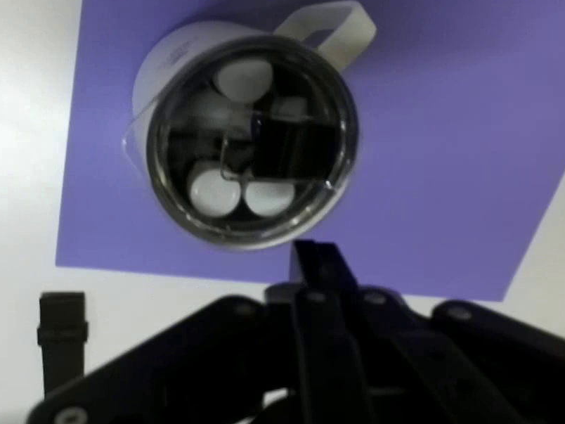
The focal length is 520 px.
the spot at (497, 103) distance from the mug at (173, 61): 228 millimetres
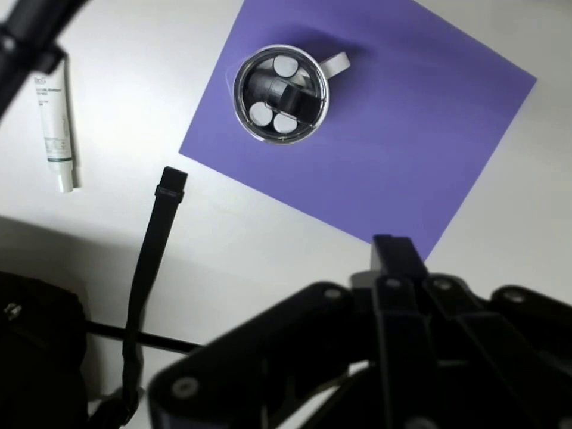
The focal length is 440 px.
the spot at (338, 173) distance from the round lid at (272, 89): 153 millimetres
